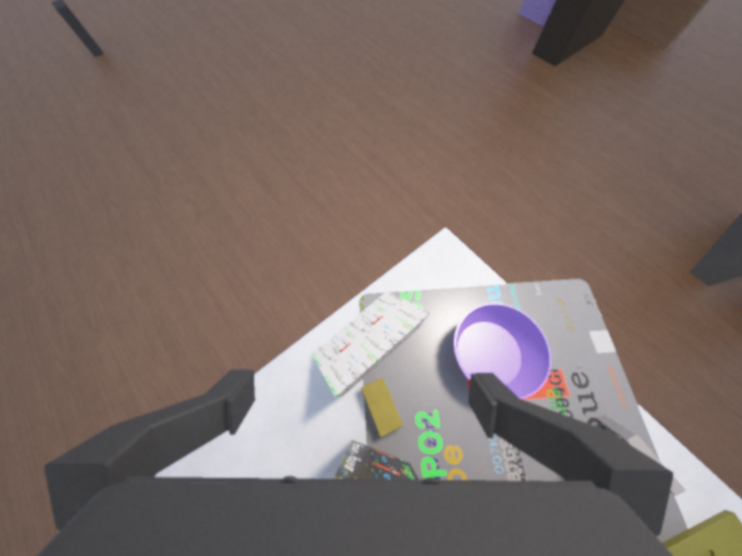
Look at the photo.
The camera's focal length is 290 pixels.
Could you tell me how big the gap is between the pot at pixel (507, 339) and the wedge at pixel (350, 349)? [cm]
approximately 4.0 centimetres
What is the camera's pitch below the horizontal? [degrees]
approximately 68 degrees
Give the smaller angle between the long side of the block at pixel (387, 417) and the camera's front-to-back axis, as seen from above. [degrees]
approximately 23 degrees
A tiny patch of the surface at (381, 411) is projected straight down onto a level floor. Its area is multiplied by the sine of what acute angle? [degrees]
approximately 90 degrees
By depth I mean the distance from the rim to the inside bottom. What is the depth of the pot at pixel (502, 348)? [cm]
approximately 4.3 centimetres
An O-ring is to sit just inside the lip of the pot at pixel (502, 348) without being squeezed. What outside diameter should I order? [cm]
approximately 11.1 centimetres
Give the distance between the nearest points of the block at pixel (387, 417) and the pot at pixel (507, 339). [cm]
approximately 9.1 centimetres
